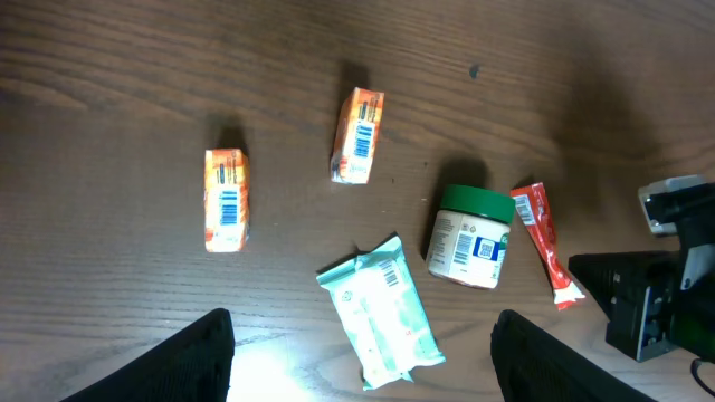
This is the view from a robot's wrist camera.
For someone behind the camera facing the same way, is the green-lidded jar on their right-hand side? yes
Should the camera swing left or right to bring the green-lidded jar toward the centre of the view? right
